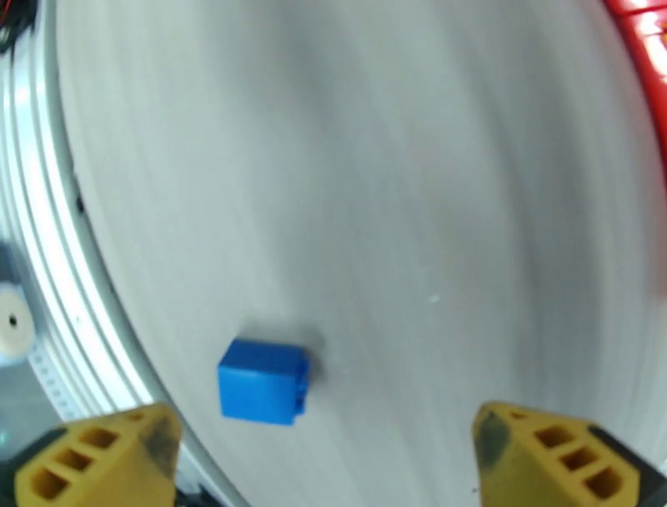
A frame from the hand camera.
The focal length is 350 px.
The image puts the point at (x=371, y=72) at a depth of 15cm.
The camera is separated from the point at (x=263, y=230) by 17cm.
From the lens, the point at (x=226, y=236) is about 17cm away.
